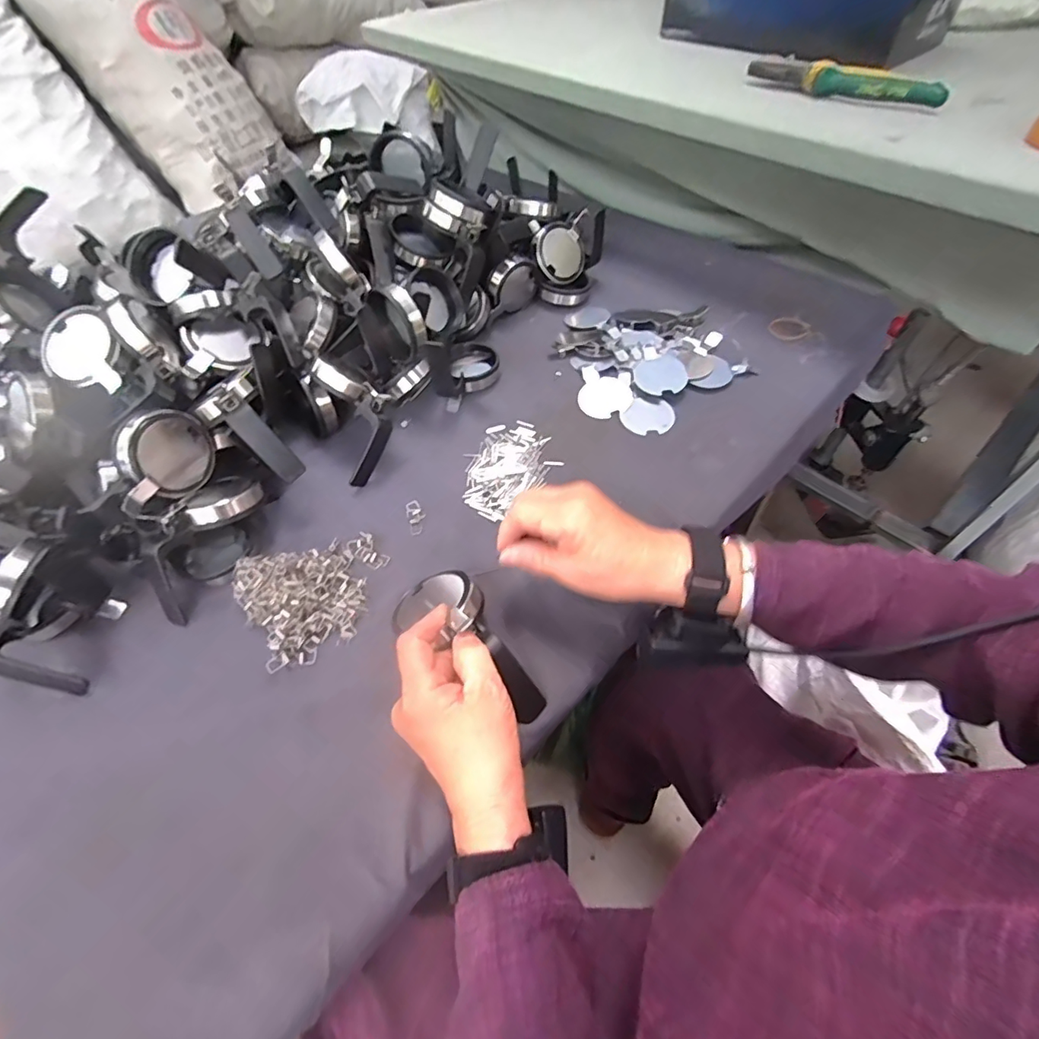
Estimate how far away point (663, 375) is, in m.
0.559
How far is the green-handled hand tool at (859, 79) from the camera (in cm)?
54.7
